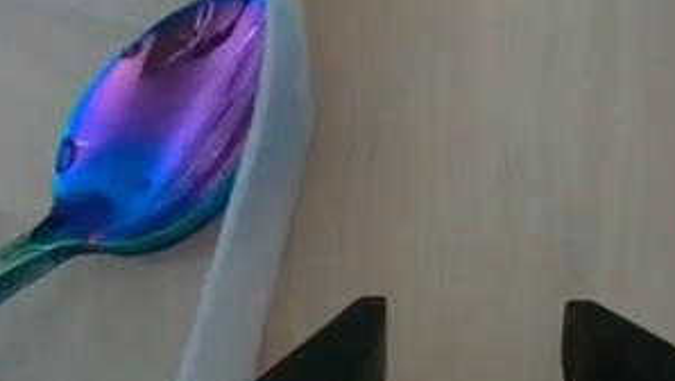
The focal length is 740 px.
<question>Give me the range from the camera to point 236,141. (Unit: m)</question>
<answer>0.164</answer>
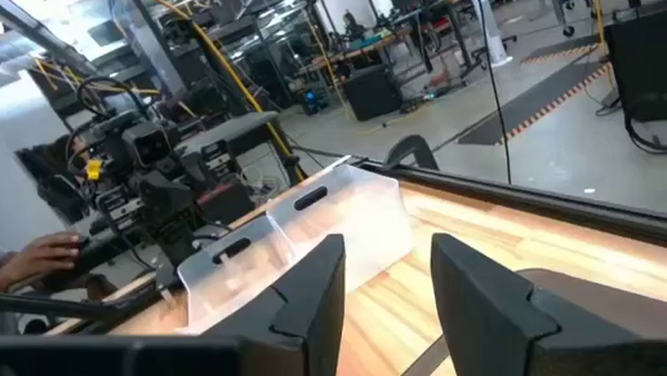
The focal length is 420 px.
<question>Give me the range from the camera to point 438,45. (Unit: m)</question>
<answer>3.889</answer>
